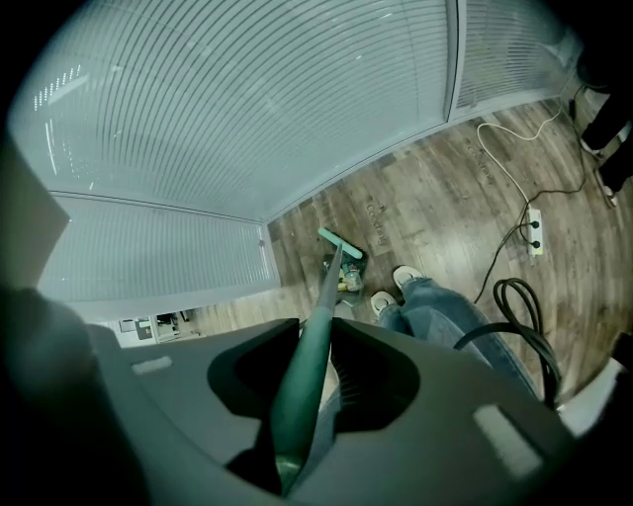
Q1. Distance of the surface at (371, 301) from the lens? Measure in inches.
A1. The depth is 26.1 inches.

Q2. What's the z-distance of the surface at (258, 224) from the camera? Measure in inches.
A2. The depth is 39.7 inches.

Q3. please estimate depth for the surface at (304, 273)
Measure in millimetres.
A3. I'd say 874 millimetres.

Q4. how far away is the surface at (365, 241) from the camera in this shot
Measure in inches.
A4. 27.5 inches.

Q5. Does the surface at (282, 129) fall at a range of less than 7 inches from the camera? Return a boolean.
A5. false

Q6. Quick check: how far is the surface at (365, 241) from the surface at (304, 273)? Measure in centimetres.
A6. They're about 39.8 centimetres apart.

